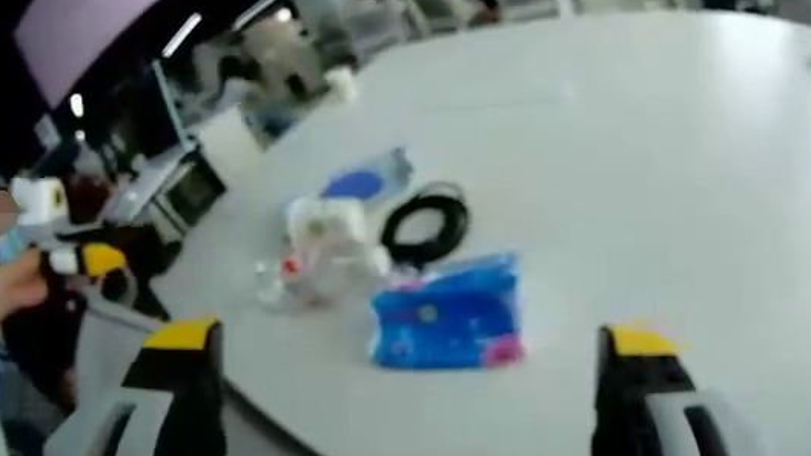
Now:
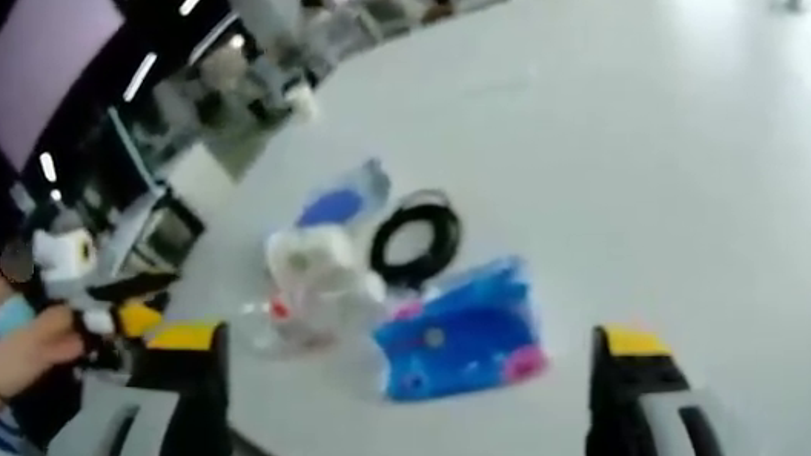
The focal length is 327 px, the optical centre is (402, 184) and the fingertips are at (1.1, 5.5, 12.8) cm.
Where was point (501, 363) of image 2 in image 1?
[483, 346]
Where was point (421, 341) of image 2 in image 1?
[415, 315]
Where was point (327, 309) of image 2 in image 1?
[335, 274]
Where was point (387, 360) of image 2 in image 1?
[380, 328]
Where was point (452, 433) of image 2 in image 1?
[427, 404]
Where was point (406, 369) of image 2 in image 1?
[395, 338]
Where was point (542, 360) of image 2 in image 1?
[521, 348]
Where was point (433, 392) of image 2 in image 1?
[418, 363]
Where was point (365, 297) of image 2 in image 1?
[371, 268]
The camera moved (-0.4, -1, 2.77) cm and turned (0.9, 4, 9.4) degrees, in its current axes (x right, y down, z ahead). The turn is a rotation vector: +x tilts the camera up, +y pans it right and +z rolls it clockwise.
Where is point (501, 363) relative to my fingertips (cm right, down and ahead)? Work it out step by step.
In image 1: (483, 346)
Lens distortion: too large to triangulate
Estimated depth ≈ 20.8 cm
Right of the camera ≈ 7.3 cm
Down from the camera ≈ 13.2 cm
Offset = (right, down, depth) - fingertips = (7.3, 13.2, 20.8) - (1.1, 5.5, 12.8) = (6.2, 7.7, 8.0) cm
Would closing now pinch that exact spot? no
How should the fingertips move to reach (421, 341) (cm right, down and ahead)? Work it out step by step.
In image 1: (415, 315)
Lens distortion: too large to triangulate
Estimated depth ≈ 24.3 cm
Right of the camera ≈ 1.5 cm
Down from the camera ≈ 12.7 cm
Offset = (right, down, depth) - fingertips = (1.5, 12.7, 24.3) - (1.1, 5.5, 12.8) = (0.4, 7.2, 11.5) cm
Would closing now pinch that exact spot? no
